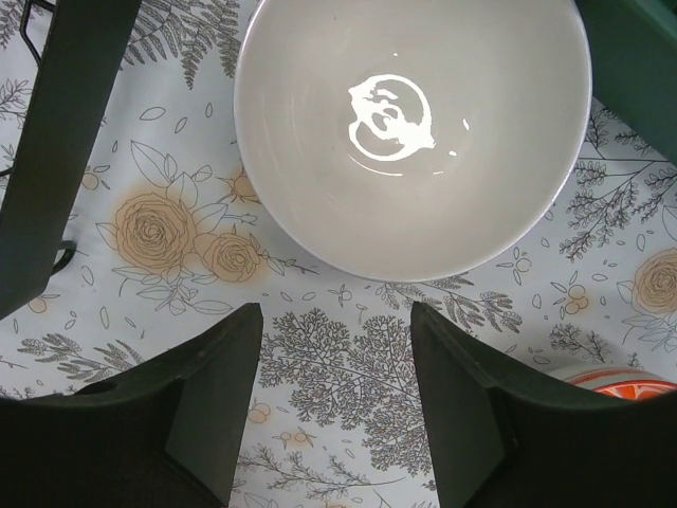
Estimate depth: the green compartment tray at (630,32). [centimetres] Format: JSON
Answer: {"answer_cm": 12.6}
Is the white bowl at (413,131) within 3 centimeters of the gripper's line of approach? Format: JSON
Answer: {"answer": false}
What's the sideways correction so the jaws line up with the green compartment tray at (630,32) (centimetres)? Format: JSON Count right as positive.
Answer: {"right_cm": 9.1}
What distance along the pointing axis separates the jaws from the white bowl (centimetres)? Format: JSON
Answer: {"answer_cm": 6.9}
